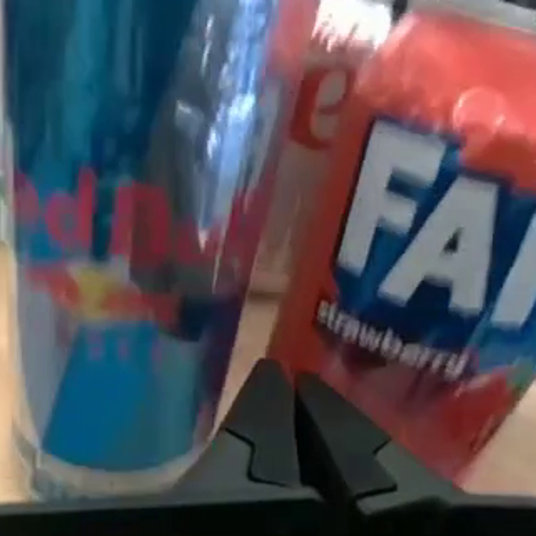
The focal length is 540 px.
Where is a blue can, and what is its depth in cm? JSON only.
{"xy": [141, 109], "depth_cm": 8.2}
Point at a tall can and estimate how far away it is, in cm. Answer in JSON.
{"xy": [515, 117], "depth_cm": 9.7}
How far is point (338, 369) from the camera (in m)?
0.126
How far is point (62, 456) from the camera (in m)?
0.120
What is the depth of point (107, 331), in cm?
10.2
